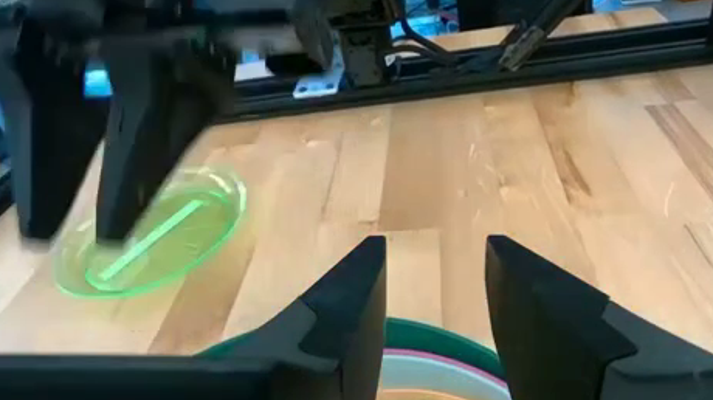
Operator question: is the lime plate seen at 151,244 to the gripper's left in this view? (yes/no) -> Yes.
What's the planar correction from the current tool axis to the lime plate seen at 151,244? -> Left 8.1 in, down 5.7 in.
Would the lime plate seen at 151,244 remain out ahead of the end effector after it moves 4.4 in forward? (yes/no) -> Yes.
